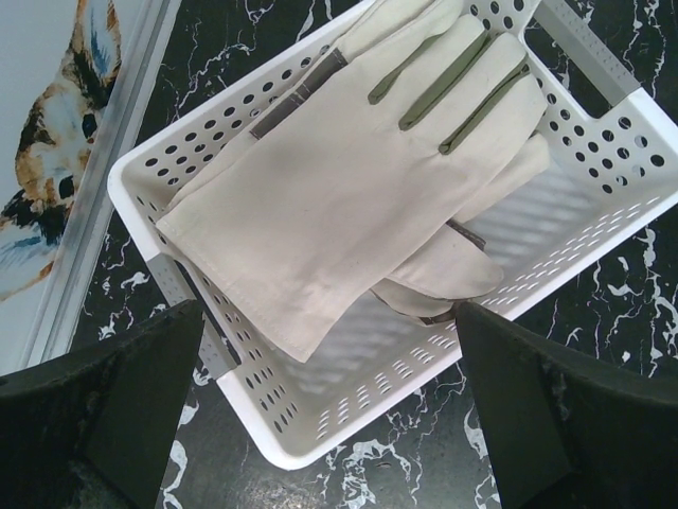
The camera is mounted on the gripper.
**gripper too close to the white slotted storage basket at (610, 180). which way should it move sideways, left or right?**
Left.

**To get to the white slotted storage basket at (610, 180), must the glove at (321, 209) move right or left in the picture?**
Right.

